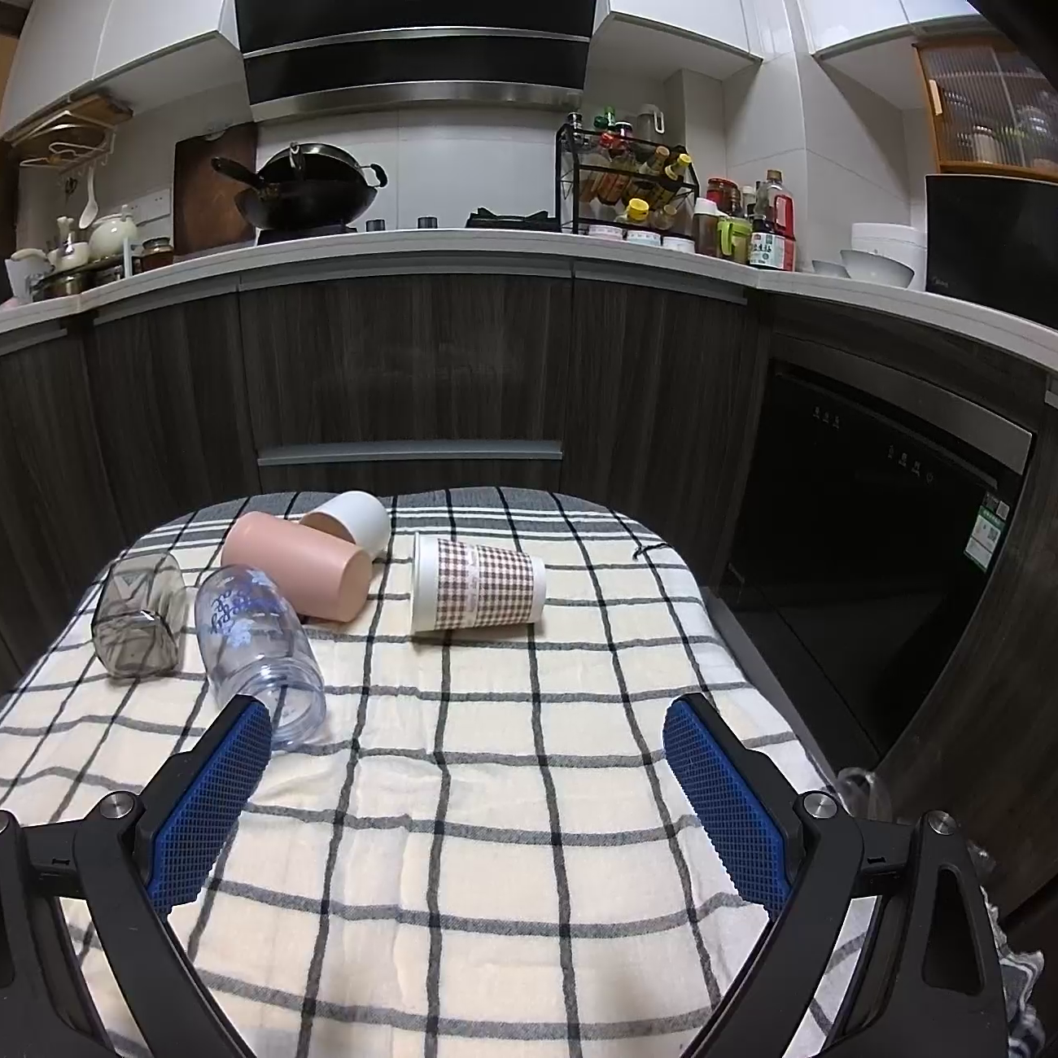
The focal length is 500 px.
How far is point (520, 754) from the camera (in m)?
0.269
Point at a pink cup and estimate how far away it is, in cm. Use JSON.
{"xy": [296, 575], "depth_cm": 34.3}
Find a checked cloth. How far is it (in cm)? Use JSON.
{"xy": [501, 813], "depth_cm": 23.5}
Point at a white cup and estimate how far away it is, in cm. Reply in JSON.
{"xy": [350, 516], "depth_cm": 39.6}
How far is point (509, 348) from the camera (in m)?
0.812
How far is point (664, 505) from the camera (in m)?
0.968
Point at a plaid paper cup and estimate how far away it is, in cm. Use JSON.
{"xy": [477, 587], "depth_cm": 33.5}
